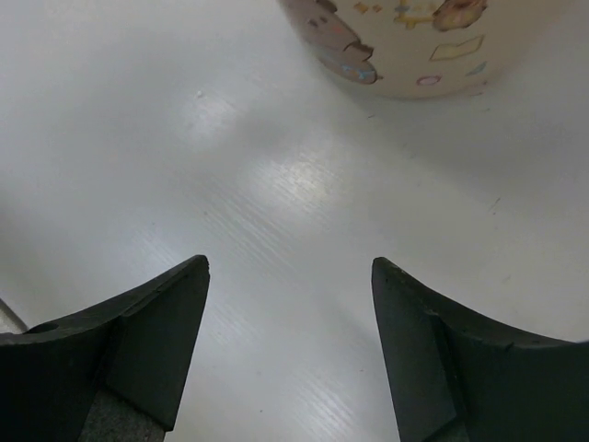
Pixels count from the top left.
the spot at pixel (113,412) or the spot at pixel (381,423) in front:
The spot at pixel (113,412).
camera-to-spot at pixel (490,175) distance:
268 mm.
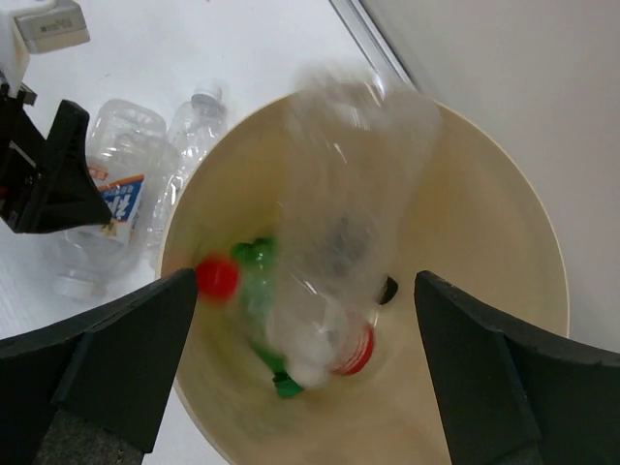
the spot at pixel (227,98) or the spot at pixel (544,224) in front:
The spot at pixel (544,224).
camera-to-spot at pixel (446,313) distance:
112 mm.
